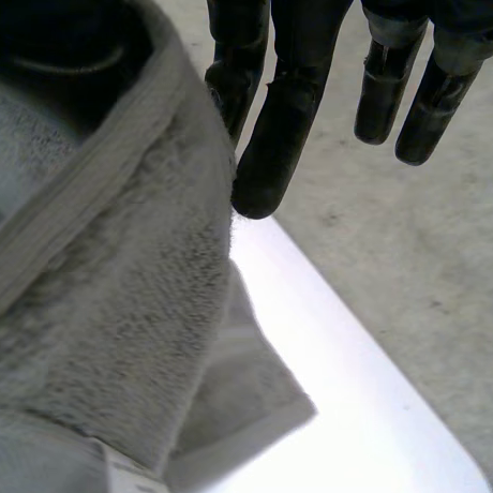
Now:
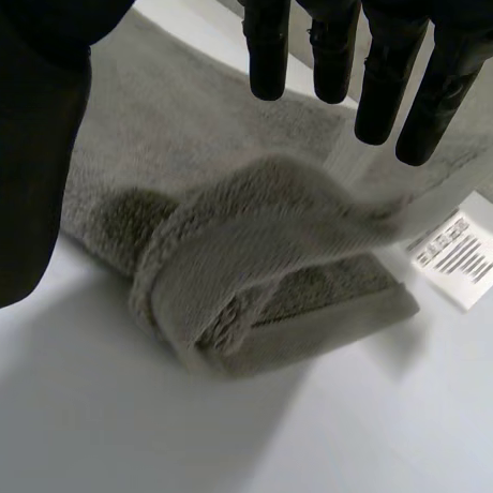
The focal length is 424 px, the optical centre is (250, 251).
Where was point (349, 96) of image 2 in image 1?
[303, 254]
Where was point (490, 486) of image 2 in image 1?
out of view
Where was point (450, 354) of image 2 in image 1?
out of view
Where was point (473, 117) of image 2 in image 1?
[405, 302]
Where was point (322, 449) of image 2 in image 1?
out of view
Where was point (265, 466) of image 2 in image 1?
out of view
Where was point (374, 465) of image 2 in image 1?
out of view
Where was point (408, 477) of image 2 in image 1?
out of view
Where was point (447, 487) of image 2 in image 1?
out of view
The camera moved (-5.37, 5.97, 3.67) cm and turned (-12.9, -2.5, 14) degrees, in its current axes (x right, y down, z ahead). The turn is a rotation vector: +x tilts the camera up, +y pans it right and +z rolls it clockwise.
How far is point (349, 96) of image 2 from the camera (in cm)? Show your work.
Same point in image 1: (303, 254)
Lens distortion: small
With the camera's turn undone = (303, 254) rotated by (12.9, 2.5, -14) degrees = (311, 142)
Shift in y = 142 − 96 = 46 px
Pixels from centre = 142 − 251 = -109 px
Depth = (focal length × move down − pixels from centre × move ahead) / shift = (424 × 5.97 − (-109) × 3.67) / 46 = (2531.28 − (-400.03)) / 46 = 2931.31 / 46 = 63.7 cm
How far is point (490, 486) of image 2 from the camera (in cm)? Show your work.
Same point in image 1: out of view, so can't triangulate
Depth by eye ≈ 29.5 cm
